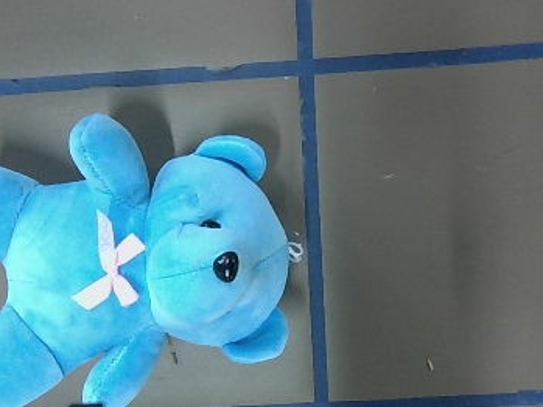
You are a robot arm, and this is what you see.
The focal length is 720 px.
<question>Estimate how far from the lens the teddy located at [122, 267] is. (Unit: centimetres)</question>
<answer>41.9 cm</answer>
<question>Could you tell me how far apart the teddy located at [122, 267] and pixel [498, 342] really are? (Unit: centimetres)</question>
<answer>25.4 cm</answer>
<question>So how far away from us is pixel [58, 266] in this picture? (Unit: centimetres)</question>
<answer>42.0 cm</answer>
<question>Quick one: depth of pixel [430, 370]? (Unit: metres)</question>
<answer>0.483 m</answer>
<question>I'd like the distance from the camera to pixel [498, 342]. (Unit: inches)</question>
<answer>18.9 in</answer>
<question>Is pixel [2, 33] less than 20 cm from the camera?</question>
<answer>no</answer>
